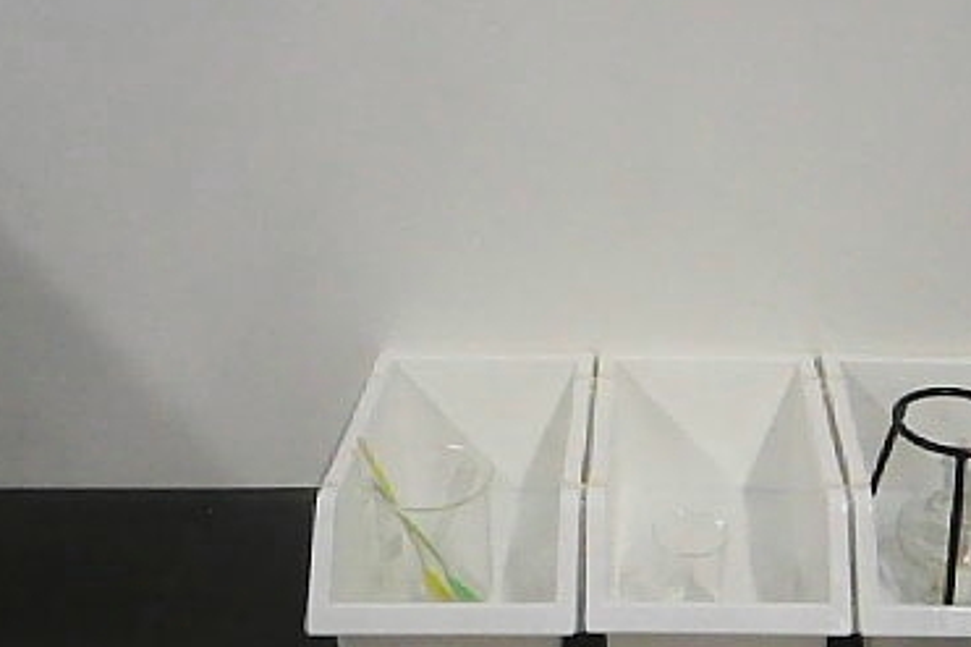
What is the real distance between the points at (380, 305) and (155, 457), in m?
0.220
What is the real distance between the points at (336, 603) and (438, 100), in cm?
32.8
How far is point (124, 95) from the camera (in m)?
0.853
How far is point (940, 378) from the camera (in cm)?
91.0
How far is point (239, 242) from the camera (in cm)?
88.7
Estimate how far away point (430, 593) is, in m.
0.841
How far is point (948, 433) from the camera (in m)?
0.922
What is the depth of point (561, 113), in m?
0.853
